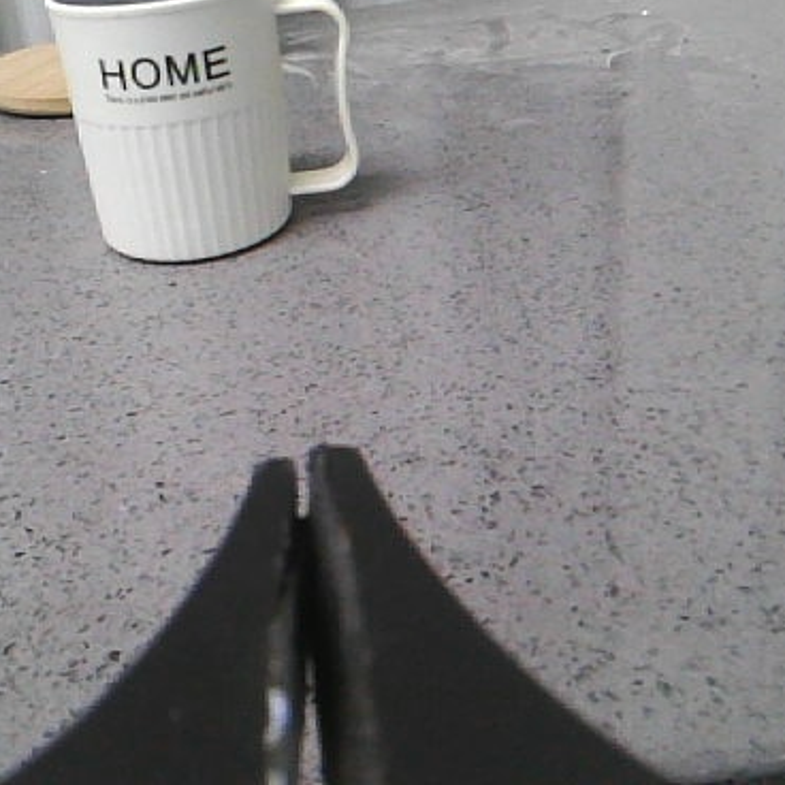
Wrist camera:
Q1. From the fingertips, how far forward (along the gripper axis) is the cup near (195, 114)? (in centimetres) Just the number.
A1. 25.1

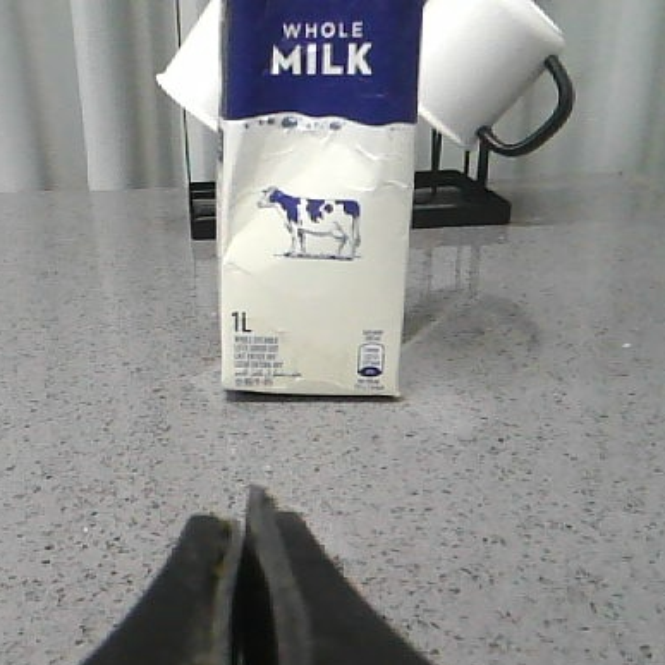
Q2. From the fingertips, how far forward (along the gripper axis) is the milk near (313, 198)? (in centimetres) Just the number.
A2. 21.9

